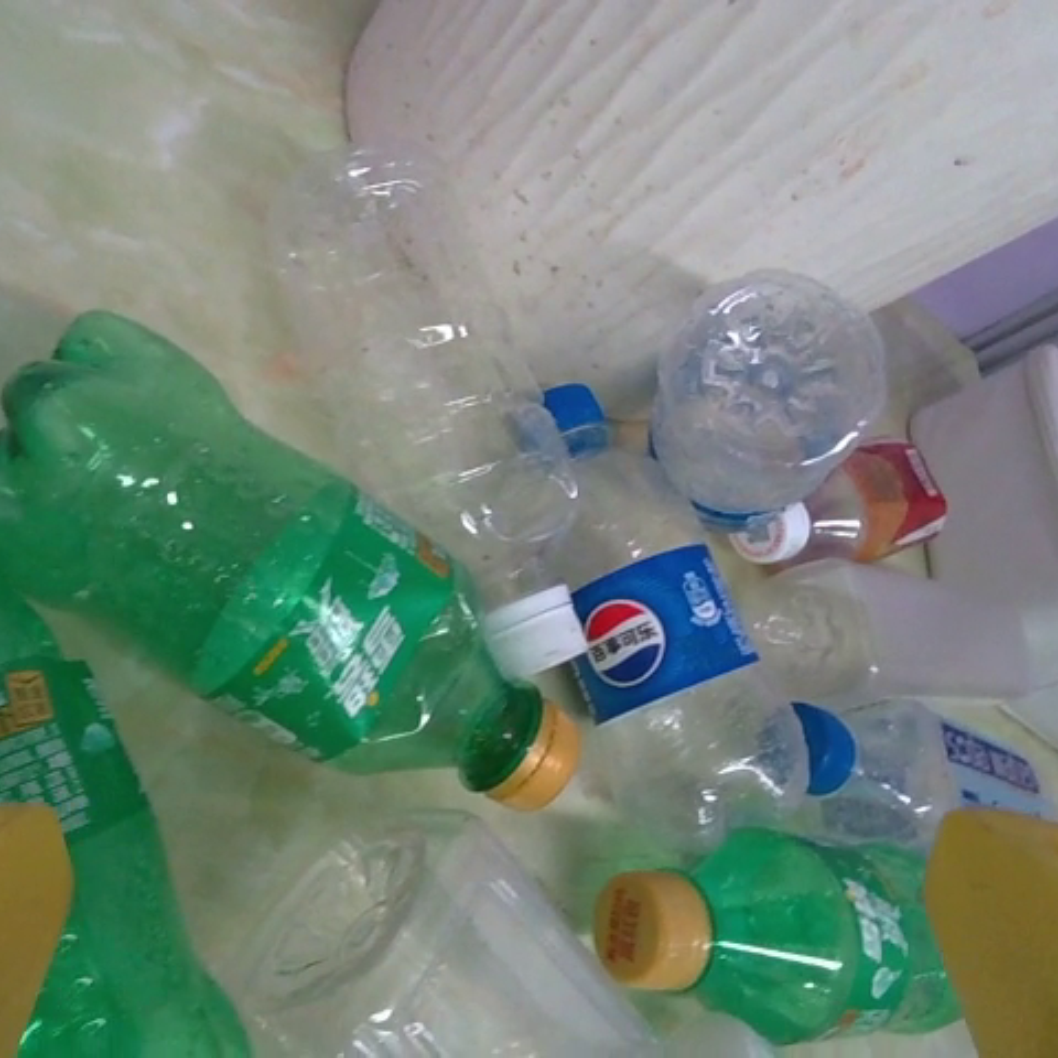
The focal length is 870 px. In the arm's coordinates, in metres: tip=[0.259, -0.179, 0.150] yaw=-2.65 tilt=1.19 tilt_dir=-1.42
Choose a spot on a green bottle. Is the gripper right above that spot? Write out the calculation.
Green bottle: pixel (267, 598)
Where the gripper would land: (187, 890)
Offset right in the picture ≈ 0.002 m
Offset up in the picture ≈ 0.055 m
Picture right, in the arm's axes = (cos(yaw), sin(yaw)) = (cos(-2.65), sin(-2.65)) = (-0.882, -0.472)
Picture up, in the arm's axes = (-sin(yaw), cos(yaw)) = (0.472, -0.882)
Move = offset right · picture right + offset up · picture up = 0.002 · (-0.882, -0.472) + 0.055 · (0.472, -0.882) = (0.024, -0.049) m
New position = tip + move = (0.259, -0.179) + (0.024, -0.049) = (0.283, -0.228) m
Length of the move = √(0.024² + (-0.049)²) = 0.055 m
Lined up (within 0.02 m)? 0.055 ≥ 0.02, so no
